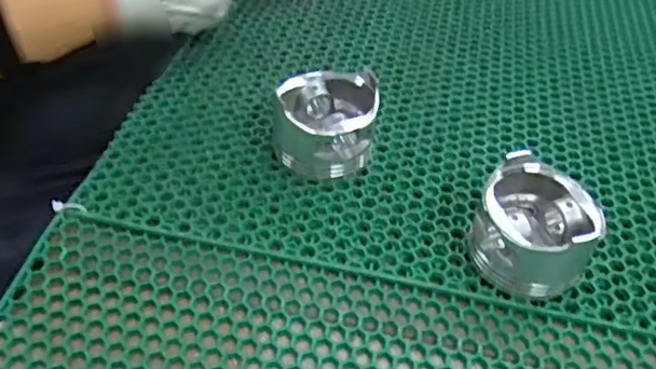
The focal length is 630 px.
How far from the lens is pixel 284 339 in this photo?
0.363 m

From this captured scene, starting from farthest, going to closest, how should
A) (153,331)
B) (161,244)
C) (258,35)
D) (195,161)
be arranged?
(258,35) → (195,161) → (161,244) → (153,331)

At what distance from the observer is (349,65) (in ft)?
1.825

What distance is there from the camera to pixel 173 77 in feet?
1.730

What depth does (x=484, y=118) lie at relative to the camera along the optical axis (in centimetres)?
51.5

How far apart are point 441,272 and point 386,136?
13.0 centimetres

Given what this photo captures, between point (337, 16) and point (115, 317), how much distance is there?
0.368 meters

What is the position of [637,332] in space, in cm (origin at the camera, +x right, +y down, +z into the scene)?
(18.6, 8.9, 38.1)

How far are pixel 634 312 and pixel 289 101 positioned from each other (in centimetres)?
26.6

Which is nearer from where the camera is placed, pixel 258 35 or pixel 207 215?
pixel 207 215

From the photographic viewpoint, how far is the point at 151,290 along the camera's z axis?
0.380 meters

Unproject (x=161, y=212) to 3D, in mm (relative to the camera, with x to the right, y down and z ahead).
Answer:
(-111, 18, 420)

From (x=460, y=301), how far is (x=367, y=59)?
0.258 m

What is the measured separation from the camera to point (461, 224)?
42.8 cm

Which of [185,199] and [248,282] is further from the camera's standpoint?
[185,199]

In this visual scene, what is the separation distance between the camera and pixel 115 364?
0.347 m

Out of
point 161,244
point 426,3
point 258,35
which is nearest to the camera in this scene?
point 161,244

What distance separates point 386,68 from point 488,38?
0.381 ft

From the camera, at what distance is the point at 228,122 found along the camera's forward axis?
490 millimetres

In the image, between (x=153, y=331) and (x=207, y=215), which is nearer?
(x=153, y=331)

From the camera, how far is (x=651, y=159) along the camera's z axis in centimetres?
49.1

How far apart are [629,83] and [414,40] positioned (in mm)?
193

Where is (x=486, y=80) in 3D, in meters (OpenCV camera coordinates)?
(0.138, -0.091, 0.554)
